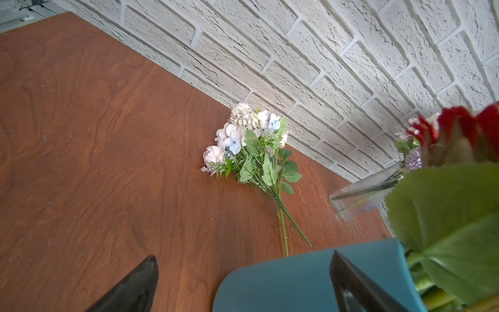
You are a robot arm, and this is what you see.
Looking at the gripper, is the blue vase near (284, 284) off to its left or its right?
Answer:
The blue vase near (284, 284)? right.
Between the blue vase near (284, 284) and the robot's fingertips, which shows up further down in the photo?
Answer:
In the photo, the blue vase near (284, 284) appears further down.
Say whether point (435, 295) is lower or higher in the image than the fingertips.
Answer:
Point (435, 295) is lower in the image.
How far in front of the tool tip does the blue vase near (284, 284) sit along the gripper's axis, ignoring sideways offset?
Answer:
About 0.029 m, forward only.
